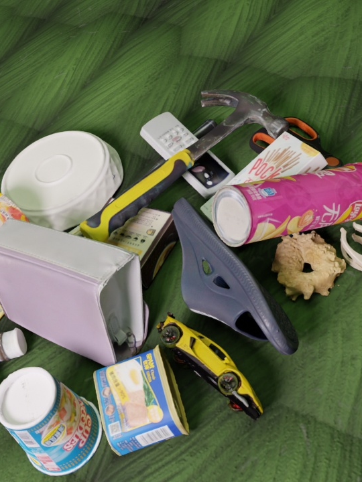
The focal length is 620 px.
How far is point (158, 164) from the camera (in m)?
0.89
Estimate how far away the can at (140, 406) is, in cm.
69.1
